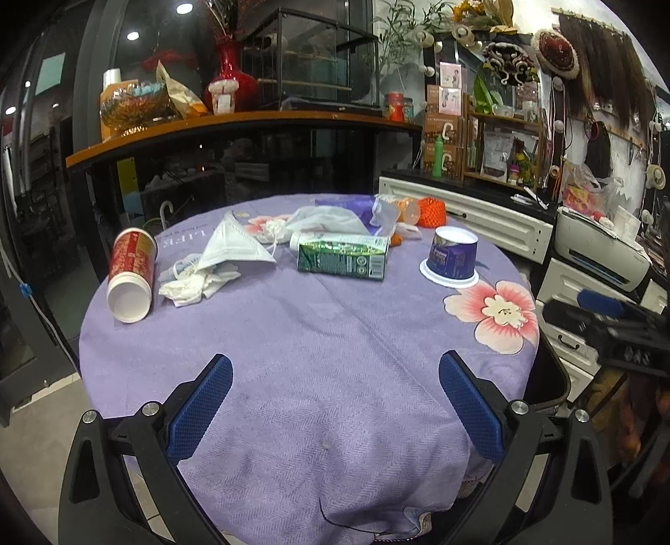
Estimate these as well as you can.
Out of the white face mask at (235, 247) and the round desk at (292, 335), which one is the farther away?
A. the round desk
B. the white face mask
B
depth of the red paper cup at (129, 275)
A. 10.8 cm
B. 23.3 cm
B
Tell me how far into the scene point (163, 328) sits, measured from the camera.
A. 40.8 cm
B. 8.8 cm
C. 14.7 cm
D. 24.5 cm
D
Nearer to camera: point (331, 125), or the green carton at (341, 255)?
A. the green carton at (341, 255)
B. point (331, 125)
A
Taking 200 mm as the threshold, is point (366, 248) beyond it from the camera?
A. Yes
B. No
A
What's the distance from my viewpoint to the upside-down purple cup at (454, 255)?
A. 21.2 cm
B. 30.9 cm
B
